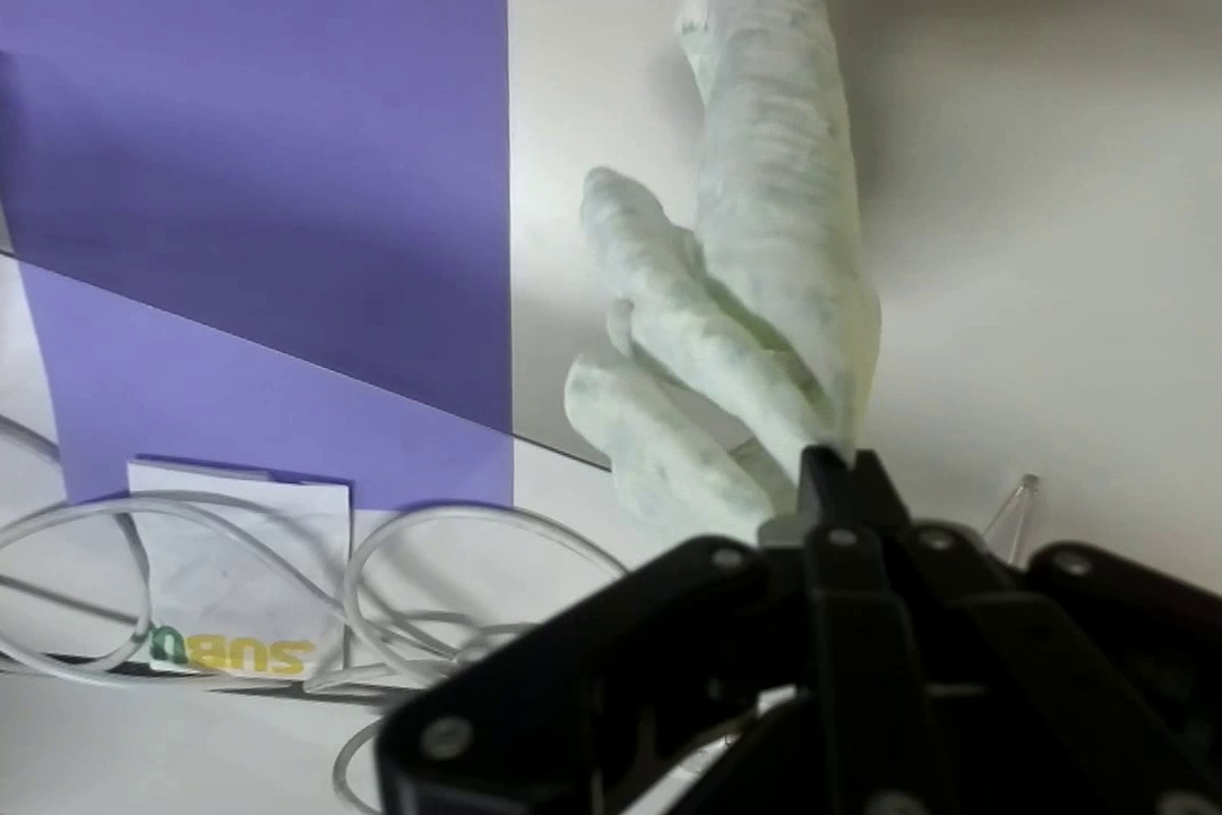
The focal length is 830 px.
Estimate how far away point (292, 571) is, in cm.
51.8
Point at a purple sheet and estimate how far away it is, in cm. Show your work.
Pixel: (250, 145)
Endpoints: (7, 215), (507, 215)
Size in pixels = 507 - 7 = 500 px
Actual size ≈ 25.6 cm
Depth = focal length × actual size / size in pixels = 830 × 25.6 / 500 = 42.5 cm
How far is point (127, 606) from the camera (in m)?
0.535
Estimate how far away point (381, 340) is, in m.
0.470
